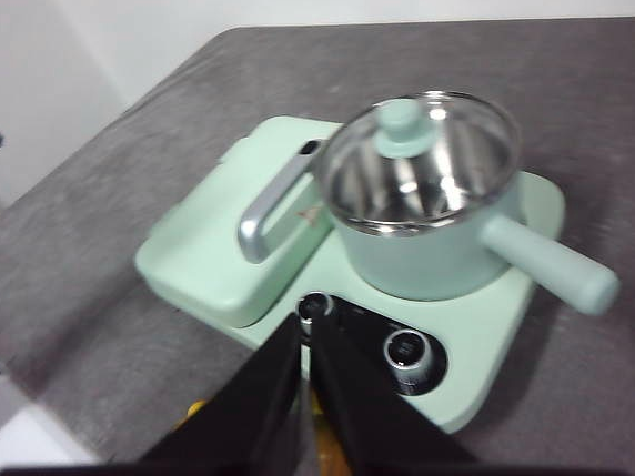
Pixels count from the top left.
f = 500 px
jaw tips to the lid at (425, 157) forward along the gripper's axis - 0.269 meters
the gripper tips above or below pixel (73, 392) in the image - above
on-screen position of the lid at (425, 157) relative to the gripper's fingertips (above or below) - above
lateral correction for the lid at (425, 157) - right
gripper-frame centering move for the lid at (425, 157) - right 0.094 meters, then down 0.031 meters
